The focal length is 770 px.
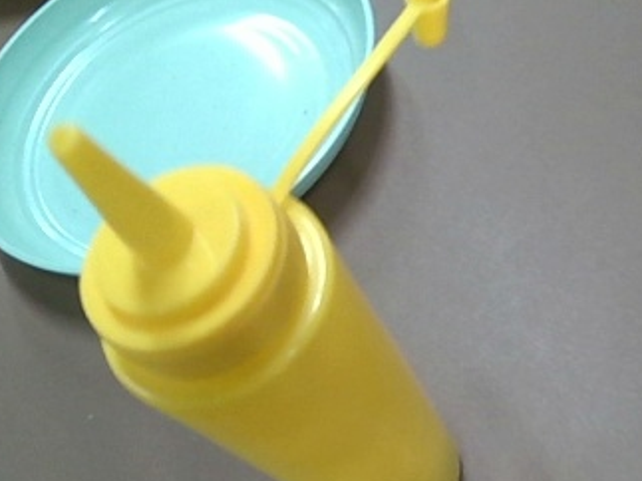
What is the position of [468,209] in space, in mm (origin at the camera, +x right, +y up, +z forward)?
(59, 12, 303)

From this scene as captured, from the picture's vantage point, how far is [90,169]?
115mm

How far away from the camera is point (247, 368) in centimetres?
13.3

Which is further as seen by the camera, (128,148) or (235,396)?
(128,148)

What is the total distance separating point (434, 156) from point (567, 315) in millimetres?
93

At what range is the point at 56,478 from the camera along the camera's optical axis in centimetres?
29.9

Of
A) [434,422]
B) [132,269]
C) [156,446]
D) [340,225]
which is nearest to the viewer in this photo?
[132,269]

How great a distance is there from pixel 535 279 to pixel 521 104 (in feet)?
0.28

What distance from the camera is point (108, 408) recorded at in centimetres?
30.9

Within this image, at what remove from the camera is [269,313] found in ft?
0.43

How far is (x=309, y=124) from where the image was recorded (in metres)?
0.34

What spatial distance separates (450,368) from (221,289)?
6.26 inches

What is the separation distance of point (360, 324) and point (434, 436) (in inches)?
2.87

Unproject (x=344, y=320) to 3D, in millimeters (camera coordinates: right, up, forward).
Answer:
(5, -16, 148)

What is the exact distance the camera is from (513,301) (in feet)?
0.90

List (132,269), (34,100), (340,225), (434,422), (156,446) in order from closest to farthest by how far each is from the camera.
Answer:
(132,269), (434,422), (156,446), (340,225), (34,100)

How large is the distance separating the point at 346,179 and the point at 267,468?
0.589 feet

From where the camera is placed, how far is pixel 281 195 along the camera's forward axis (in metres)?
0.15

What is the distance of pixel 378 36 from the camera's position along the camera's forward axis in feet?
1.22

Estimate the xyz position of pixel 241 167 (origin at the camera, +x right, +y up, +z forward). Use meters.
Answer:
(-0.033, 0.031, 0.344)

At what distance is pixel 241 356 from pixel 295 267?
0.059 ft

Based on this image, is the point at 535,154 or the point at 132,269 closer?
the point at 132,269
